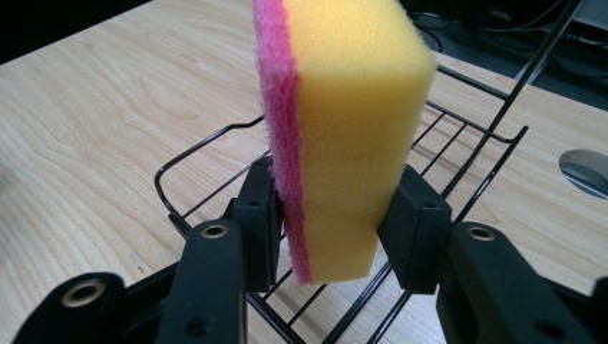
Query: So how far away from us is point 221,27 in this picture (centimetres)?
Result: 39.6 centimetres
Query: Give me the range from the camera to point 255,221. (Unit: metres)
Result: 0.074 metres
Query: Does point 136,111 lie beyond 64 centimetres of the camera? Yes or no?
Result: No
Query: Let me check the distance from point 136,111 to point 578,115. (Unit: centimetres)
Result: 41.1 centimetres
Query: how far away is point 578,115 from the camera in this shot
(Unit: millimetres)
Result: 280 millimetres
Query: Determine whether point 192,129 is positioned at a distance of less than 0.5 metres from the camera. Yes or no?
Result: Yes
